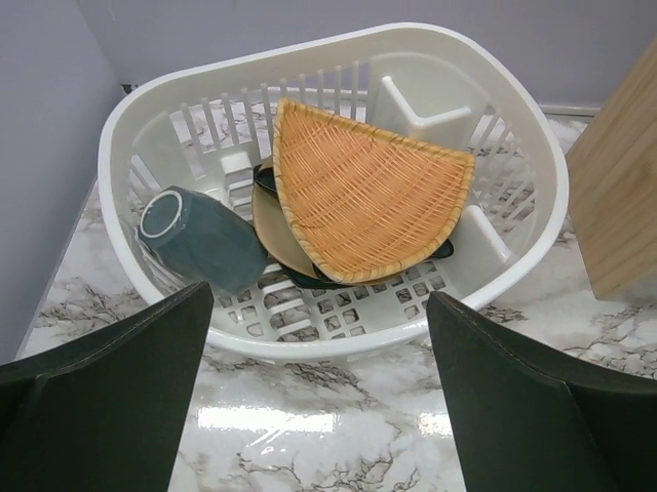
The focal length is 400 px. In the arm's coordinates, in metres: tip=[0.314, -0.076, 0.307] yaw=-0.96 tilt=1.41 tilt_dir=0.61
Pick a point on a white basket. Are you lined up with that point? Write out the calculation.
White basket: pixel (438, 89)
Going straight down, the gripper lands at: (314, 419)
Offset right in the image ≈ 0.140 m
Offset up in the image ≈ 0.350 m
Image right, in the arm's axes = (cos(yaw), sin(yaw)) = (cos(-0.96), sin(-0.96)) = (0.574, -0.819)
Image up, in the arm's axes = (-sin(yaw), cos(yaw)) = (0.819, 0.574)
Move = offset right × image right + offset up × image up = 0.140 × (0.574, -0.819) + 0.350 × (0.819, 0.574) = (0.367, 0.086) m
New position = tip + move = (0.314, -0.076) + (0.367, 0.086) = (0.681, 0.010) m
Length of the move = √(0.367² + 0.086²) = 0.377 m
Lined up (within 0.02 m)? 0.377 ≥ 0.02, so no
